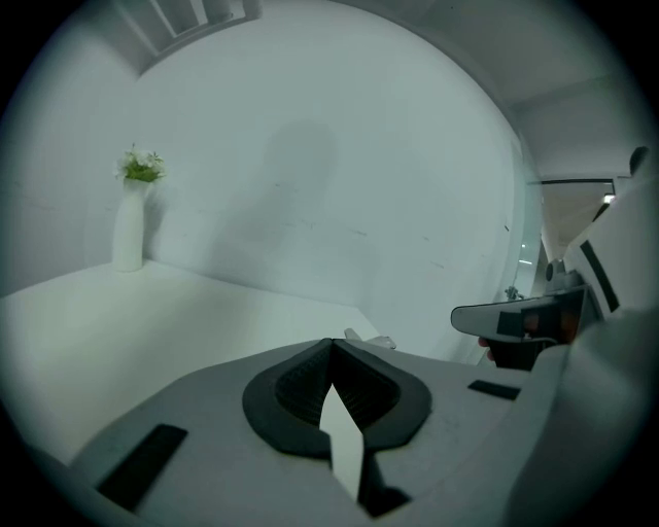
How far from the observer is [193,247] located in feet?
1.097

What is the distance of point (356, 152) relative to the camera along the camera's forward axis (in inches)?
14.15

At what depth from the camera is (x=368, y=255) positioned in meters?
0.435

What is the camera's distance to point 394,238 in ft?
1.435

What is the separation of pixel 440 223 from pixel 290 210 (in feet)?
1.575

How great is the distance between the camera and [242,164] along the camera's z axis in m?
0.317

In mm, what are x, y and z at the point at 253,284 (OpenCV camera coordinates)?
(-205, 55, 389)

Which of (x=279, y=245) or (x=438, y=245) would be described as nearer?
(x=279, y=245)

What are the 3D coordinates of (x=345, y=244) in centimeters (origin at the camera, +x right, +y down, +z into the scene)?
(4.0, -5.3, 41.4)

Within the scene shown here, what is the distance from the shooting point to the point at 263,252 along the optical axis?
378 millimetres

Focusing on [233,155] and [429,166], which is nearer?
[233,155]

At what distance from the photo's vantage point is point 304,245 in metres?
0.395

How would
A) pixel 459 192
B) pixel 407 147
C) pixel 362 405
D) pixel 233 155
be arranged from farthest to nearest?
pixel 459 192, pixel 407 147, pixel 233 155, pixel 362 405

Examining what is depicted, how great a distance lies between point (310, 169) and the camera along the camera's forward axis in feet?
1.154

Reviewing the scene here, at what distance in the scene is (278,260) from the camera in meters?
0.391

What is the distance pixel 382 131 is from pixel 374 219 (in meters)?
0.267

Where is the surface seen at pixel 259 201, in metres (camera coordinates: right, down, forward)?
(-0.174, -0.155, 0.348)

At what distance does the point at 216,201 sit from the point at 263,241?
0.161 meters

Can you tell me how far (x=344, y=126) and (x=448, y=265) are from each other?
1.901 ft

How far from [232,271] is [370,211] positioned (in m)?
0.404

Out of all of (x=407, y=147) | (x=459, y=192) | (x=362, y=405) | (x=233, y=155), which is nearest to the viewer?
(x=362, y=405)

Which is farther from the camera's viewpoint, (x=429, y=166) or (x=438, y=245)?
(x=438, y=245)

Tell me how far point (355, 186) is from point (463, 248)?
0.499 meters
